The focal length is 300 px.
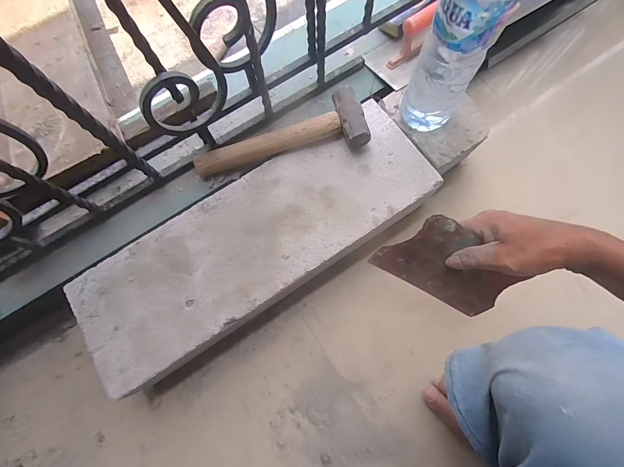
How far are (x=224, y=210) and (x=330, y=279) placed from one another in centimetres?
22.6

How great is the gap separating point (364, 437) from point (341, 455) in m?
0.046

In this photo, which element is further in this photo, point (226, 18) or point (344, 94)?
point (226, 18)

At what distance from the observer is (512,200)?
1.921ft

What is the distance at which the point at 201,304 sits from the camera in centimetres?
44.3

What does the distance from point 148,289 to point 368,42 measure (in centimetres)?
58.6

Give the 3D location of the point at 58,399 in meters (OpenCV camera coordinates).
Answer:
(-0.419, 0.275, 0.491)

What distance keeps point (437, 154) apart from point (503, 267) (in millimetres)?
252

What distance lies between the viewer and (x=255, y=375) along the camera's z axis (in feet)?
1.655

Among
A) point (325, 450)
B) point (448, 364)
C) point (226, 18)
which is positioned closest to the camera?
point (448, 364)

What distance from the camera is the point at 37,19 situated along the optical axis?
0.602 m

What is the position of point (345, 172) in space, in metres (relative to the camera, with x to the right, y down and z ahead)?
(0.055, -0.101, 0.488)

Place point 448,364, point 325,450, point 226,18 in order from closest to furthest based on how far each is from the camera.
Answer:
point 448,364 → point 325,450 → point 226,18

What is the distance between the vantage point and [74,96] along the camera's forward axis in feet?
1.620

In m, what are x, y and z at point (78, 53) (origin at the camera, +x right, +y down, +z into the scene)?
(-0.427, -0.330, 0.541)

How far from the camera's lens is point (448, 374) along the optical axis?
29.8 centimetres

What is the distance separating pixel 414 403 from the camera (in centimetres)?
48.6

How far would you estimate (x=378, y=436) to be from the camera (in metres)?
0.476

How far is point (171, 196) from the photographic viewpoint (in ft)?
1.659

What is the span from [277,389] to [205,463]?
154 millimetres

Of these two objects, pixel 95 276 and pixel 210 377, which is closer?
pixel 95 276

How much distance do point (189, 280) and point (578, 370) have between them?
0.443 metres

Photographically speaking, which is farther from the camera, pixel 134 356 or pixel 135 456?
pixel 135 456
